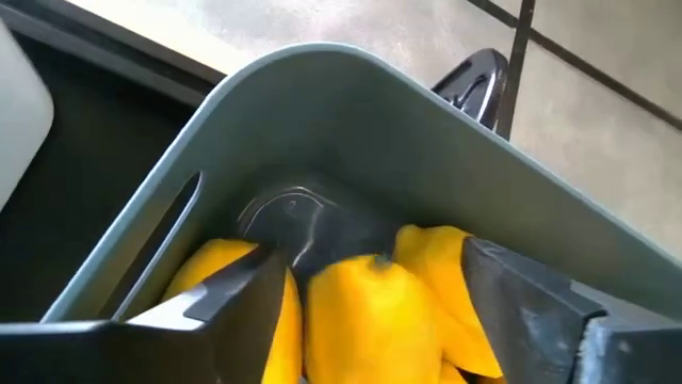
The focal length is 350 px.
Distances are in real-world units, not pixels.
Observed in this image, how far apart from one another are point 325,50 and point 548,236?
0.11 meters

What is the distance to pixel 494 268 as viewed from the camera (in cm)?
8.4

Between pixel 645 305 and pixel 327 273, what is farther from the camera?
pixel 645 305

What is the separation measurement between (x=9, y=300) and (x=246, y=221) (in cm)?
8.6

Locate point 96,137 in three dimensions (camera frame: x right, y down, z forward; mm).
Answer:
(-104, -23, 142)

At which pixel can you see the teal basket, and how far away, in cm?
(352, 116), 11.7 cm

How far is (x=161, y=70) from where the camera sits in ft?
0.44

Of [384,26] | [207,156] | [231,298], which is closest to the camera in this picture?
[231,298]

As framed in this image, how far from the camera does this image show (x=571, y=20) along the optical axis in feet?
5.41

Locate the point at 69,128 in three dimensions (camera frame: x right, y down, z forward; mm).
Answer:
(-113, -26, 139)

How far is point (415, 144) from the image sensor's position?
11.9 centimetres

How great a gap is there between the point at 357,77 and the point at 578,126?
1738 millimetres

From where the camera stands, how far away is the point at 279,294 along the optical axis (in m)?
0.10

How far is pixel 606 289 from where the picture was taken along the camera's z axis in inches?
5.75

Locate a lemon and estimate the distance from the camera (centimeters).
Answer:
[367, 326], 10.8 centimeters

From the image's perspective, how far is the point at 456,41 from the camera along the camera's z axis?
1.35m

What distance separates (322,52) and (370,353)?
0.09m

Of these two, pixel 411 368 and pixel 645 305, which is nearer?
pixel 411 368

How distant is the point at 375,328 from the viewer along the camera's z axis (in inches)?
4.24
